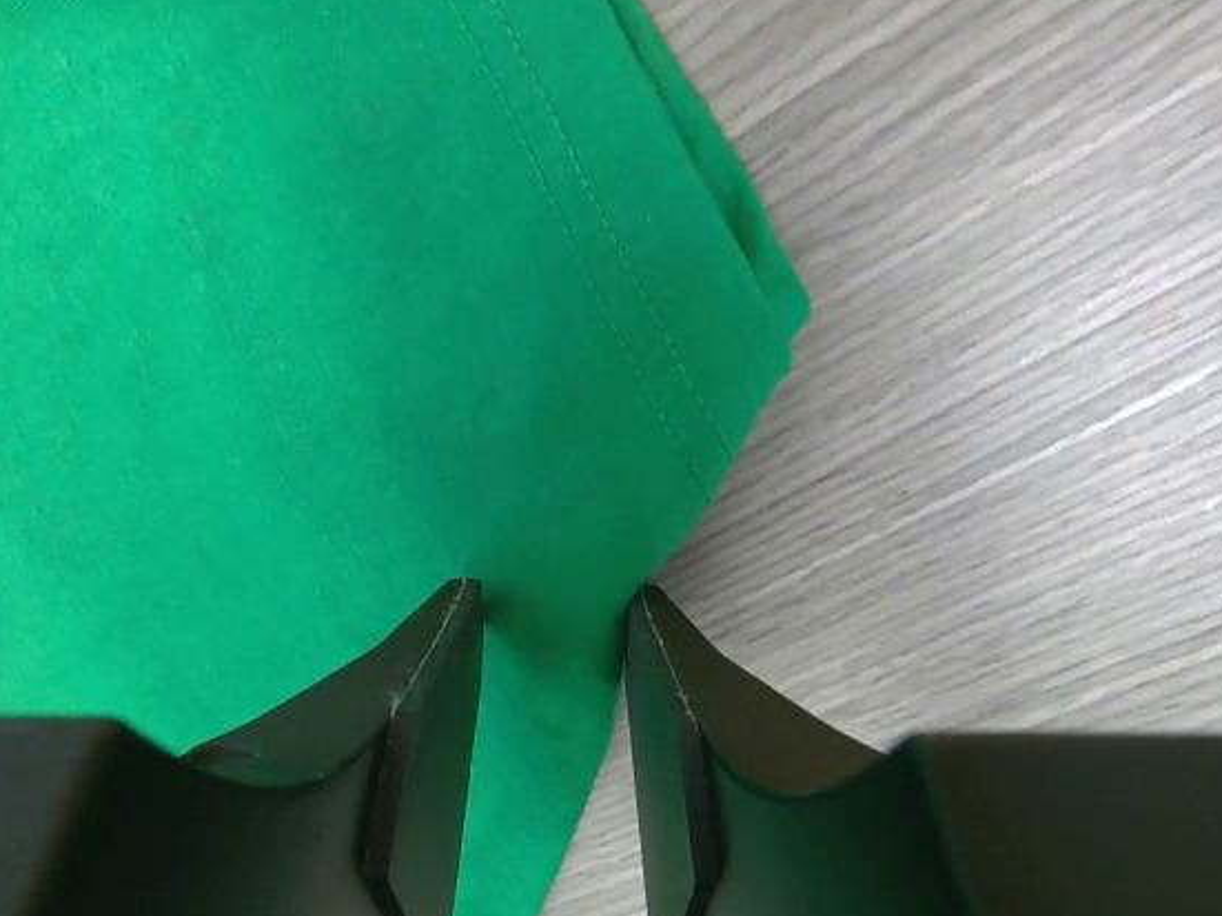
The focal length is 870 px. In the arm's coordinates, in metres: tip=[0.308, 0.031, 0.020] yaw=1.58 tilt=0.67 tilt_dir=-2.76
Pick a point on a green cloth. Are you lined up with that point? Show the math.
Green cloth: pixel (287, 300)
Going straight down, the gripper lands at: (553, 602)
Gap right in the picture ≈ -0.048 m
Gap up in the picture ≈ 0.051 m
Picture right, in the arm's axes = (cos(yaw), sin(yaw)) = (cos(1.58), sin(1.58)) = (-0.009, 1.000)
Picture up, in the arm's axes = (-sin(yaw), cos(yaw)) = (-1.000, -0.009)
Move = gap right * picture right + gap up * picture up = -0.048 * (-0.009, 1.000) + 0.051 * (-1.000, -0.009) = (-0.051, -0.048) m
New position = tip + move = (0.308, 0.031) + (-0.051, -0.048) = (0.257, -0.017) m
Distance to move = sqrt((-0.051)^2 + (-0.048)^2) = 0.070 m
Lined up (within 0.02 m)? 0.070 >= 0.02, so no
